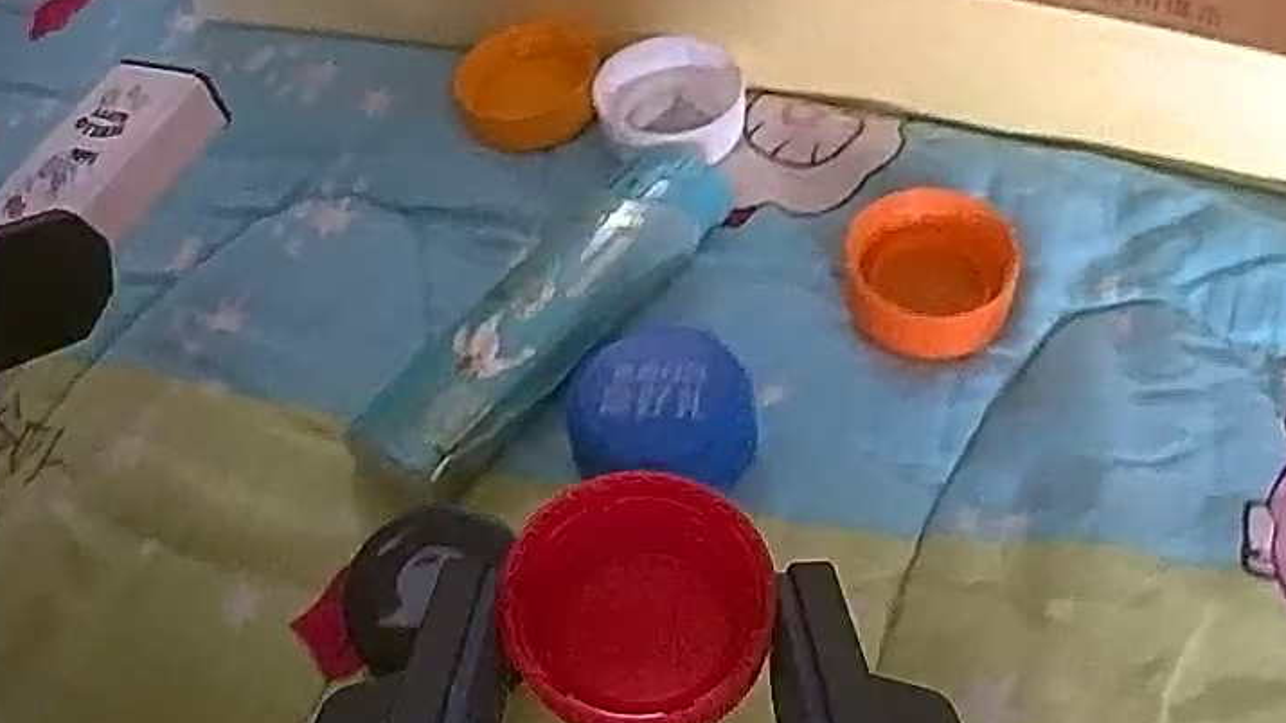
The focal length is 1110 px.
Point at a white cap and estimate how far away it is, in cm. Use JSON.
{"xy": [668, 103], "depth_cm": 22.4}
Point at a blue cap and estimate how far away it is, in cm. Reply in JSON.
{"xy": [662, 405], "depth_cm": 17.1}
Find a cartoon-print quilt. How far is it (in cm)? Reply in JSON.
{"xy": [1119, 693], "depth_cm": 14.4}
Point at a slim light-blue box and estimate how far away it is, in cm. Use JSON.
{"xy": [551, 322], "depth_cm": 18.7}
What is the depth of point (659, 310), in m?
0.200
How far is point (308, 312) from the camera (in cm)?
20.8
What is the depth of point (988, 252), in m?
0.190
